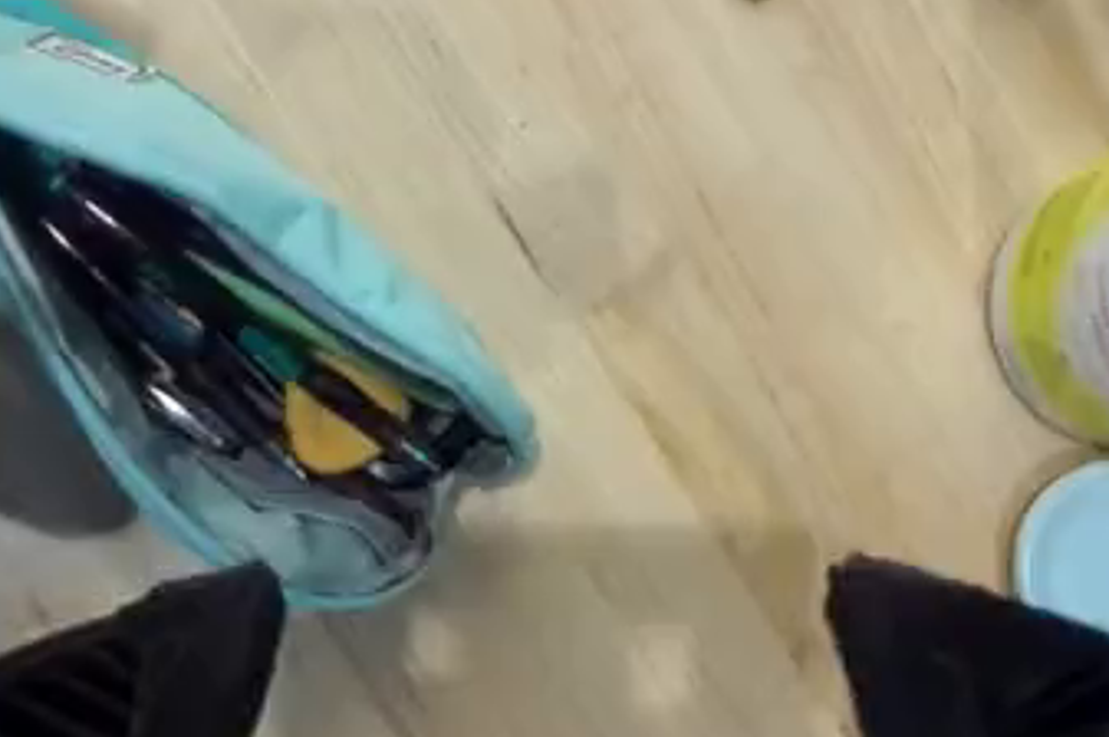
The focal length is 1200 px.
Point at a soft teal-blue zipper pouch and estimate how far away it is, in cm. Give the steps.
Location: (192, 297)
Opposite edges: (60, 397), (272, 155)
Size in pixels = √((272 − 60)² + (397 − 155)²) = 322 px
Physical size ≈ 9.2 cm
Distance from the camera = focal length × physical size ÷ size in pixels = 1200 × 9.2 ÷ 322 = 34.3 cm
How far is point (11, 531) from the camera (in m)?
0.410
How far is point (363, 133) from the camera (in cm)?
42.3
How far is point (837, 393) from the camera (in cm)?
44.9
